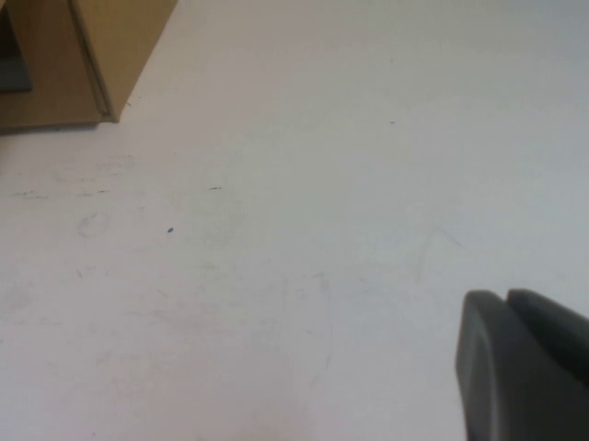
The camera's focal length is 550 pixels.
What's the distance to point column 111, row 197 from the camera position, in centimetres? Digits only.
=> 36.9
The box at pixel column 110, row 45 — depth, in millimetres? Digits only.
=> 434
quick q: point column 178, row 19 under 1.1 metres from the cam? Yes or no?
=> yes
